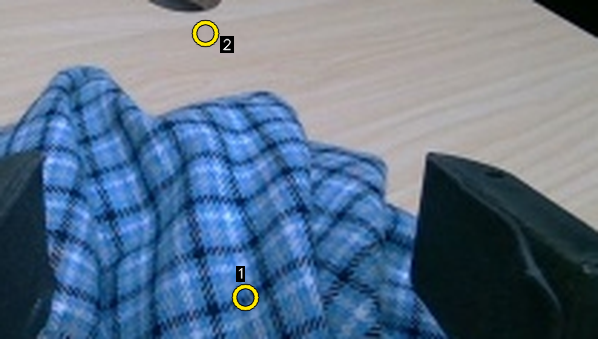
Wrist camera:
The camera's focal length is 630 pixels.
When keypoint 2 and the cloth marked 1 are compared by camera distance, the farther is keypoint 2.
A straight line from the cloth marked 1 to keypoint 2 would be 25 cm long.
